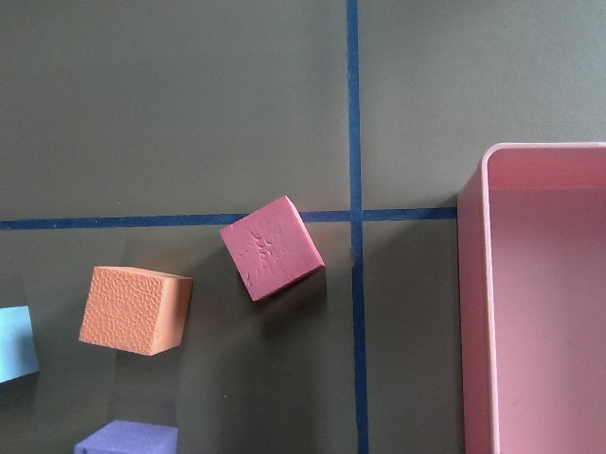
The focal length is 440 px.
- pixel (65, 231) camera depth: 16.5 inches
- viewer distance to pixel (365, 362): 14.9 inches
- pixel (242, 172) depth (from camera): 16.0 inches
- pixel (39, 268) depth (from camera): 16.5 inches
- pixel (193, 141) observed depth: 16.4 inches
